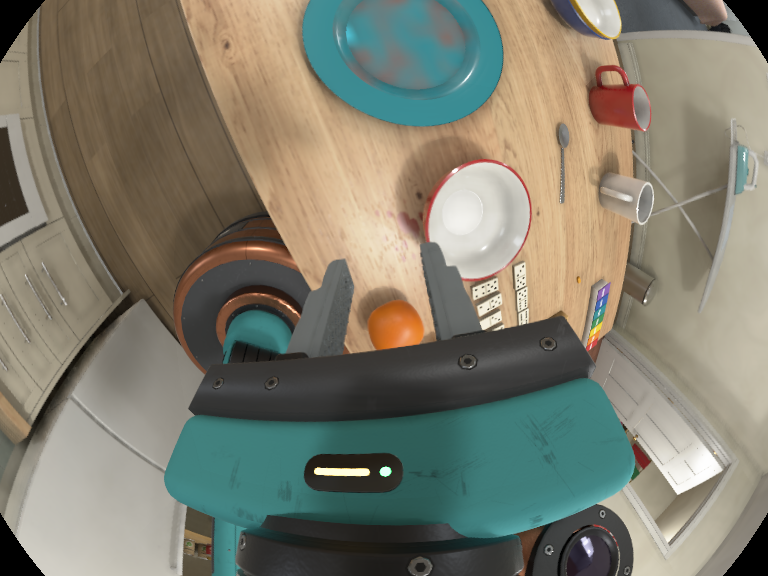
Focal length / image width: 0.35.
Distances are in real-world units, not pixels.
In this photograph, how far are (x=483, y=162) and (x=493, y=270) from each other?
13.8cm

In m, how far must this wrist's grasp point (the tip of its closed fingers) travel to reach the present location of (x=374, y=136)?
0.197

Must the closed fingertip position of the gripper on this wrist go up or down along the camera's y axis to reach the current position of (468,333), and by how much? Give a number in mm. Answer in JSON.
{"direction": "down", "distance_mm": 27}

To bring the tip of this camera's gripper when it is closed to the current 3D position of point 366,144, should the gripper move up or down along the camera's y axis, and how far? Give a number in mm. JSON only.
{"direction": "up", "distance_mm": 149}

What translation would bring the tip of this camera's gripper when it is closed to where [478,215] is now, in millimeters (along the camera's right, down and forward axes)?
(127, -85, 185)

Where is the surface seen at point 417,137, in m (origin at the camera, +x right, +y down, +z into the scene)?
(0.039, -0.177, 0.279)

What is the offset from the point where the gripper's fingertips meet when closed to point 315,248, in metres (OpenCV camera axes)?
(-0.084, -0.036, 0.165)

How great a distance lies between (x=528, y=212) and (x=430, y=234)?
0.130m

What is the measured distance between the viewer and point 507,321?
460 millimetres

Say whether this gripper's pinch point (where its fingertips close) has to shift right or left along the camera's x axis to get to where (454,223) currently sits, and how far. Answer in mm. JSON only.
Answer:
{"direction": "right", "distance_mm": 91}

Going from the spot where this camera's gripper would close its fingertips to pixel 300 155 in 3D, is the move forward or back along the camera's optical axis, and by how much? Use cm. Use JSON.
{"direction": "forward", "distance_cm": 10.9}

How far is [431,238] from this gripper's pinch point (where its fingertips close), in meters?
0.184

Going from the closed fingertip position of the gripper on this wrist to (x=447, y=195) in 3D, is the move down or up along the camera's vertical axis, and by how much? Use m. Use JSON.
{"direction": "up", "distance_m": 0.102}

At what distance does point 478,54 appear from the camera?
8.77 inches

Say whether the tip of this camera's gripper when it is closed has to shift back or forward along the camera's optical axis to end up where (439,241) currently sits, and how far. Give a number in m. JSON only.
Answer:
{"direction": "forward", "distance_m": 0.180}

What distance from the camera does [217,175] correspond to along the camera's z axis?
836mm

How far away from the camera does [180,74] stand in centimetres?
58.3

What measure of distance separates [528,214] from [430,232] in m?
0.130

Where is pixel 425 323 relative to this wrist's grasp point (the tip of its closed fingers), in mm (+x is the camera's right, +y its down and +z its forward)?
(64, 68, 261)

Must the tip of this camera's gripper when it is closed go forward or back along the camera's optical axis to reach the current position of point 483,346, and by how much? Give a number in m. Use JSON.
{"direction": "back", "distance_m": 0.092}
